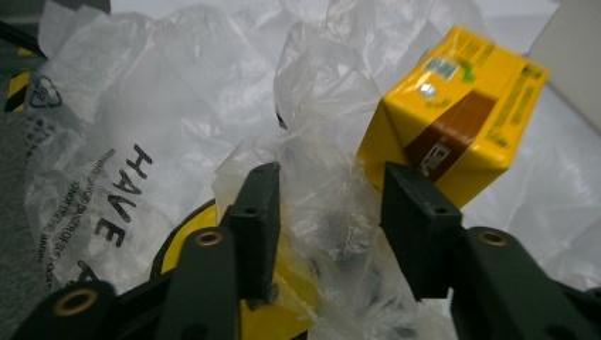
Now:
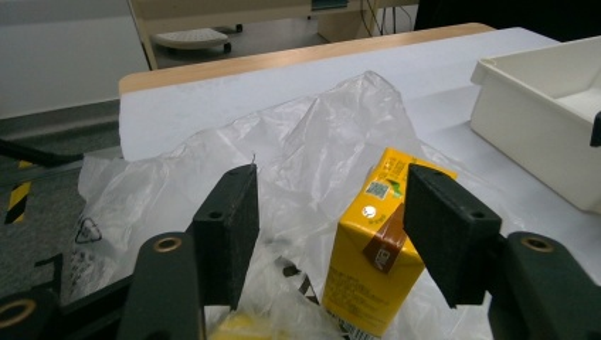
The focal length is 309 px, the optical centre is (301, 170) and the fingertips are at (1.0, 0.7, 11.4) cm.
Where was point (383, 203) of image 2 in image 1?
[448, 85]
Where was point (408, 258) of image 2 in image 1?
[477, 162]
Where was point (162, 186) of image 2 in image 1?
[143, 48]
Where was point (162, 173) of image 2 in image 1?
[143, 32]
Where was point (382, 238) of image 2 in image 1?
[441, 129]
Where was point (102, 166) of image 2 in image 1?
[67, 17]
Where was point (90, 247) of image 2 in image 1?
[48, 113]
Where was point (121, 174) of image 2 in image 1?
[88, 27]
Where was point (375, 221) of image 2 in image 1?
[435, 105]
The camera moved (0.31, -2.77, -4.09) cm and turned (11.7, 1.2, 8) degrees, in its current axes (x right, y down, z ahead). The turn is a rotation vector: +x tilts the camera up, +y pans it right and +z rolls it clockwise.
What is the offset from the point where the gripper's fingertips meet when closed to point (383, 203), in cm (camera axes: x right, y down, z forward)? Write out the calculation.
In image 1: (448, 85)
Lens distortion: small
With the camera's turn undone = (448, 85) rotated by (-11.7, -1.2, -8) degrees = (426, 132)
Parallax in y = 132 - 203 = -71 px
Pixels from centre = 132 - 170 = -38 px
Depth = (focal length * move down - pixels from centre * move ahead) / parallax = (309 * (-2.77) - (-38) * (-4.09)) / (-71) = (-855.93 - 155.42) / (-71) = -1011.35 / (-71) = 14.2 cm
Right of the camera = (x - centre x) * depth / focal length = (383 - 301) * 14.2 / 309 = 3.8 cm
Down from the camera = (y - centre y) * depth / focal length = (203 - 170) * 14.2 / 309 = 1.5 cm
From the fingertips = (right, down, depth) - fingertips = (3.8, 1.5, 14.2) - (1.0, 0.7, 11.4) = (2.8, 0.8, 2.8) cm
Would the fingertips close on that exact spot? no
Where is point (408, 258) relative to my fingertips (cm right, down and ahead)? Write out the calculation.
In image 1: (477, 162)
Lens distortion: small
With the camera's turn undone = (477, 162) rotated by (-11.7, -1.2, -8) degrees = (471, 201)
Parallax in x = 471 - 408 = 63 px
Pixels from centre = 471 - 301 = 170 px
Depth = (focal length * move right - pixels from centre * move ahead) / parallax = (309 * 0.31 - 170 * (-4.09)) / 63 = (95.79 - (-695.3)) / 63 = 791.09 / 63 = 12.6 cm
Right of the camera = (x - centre x) * depth / focal length = (408 - 301) * 12.6 / 309 = 4.4 cm
Down from the camera = (y - centre y) * depth / focal length = (258 - 170) * 12.6 / 309 = 3.6 cm
From the fingertips = (right, down, depth) - fingertips = (4.4, 3.6, 12.6) - (1.0, 0.7, 11.4) = (3.4, 2.9, 1.2) cm
Would the fingertips close on that exact spot? no
